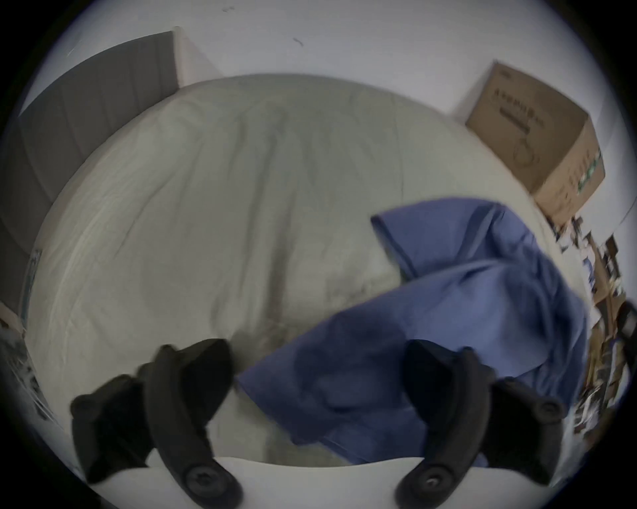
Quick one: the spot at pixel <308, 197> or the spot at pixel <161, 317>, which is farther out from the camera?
The spot at pixel <308, 197>
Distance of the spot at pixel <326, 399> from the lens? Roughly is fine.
3 inches
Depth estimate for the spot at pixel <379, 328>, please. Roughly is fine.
4 inches
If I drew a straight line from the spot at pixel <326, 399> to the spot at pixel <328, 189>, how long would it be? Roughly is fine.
6 inches
